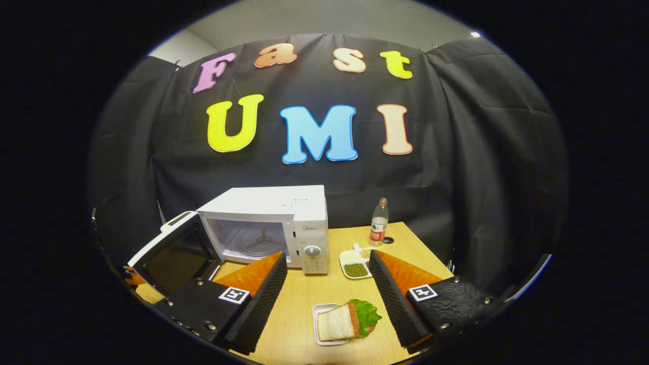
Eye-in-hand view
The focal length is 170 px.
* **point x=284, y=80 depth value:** 59cm
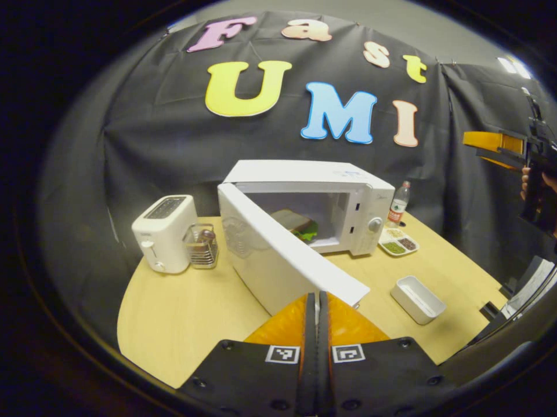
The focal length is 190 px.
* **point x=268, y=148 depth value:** 71cm
